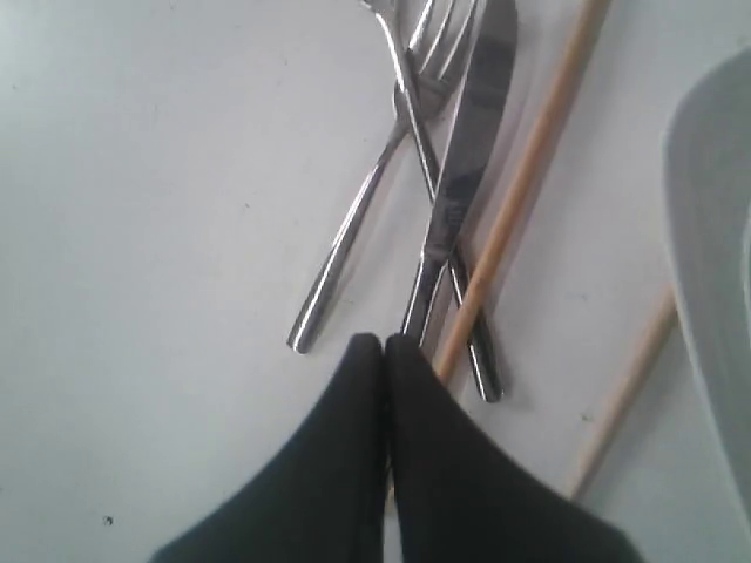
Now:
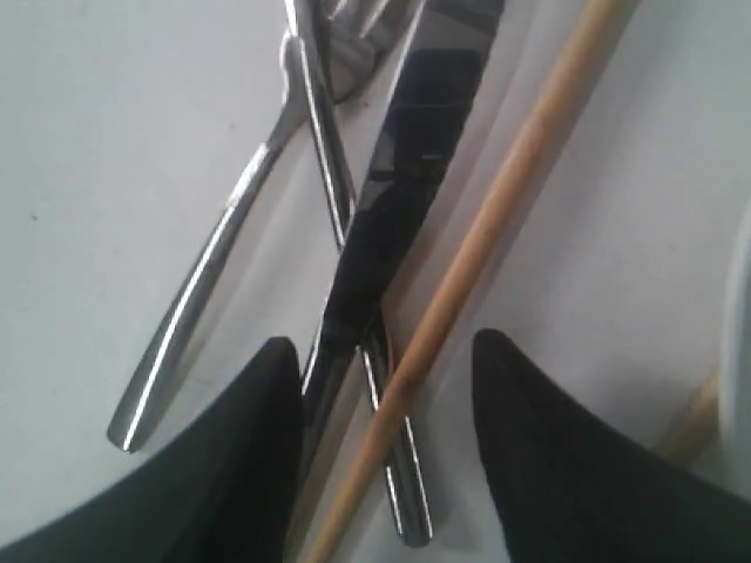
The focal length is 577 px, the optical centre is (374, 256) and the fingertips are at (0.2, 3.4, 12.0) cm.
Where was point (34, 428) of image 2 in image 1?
[240, 344]
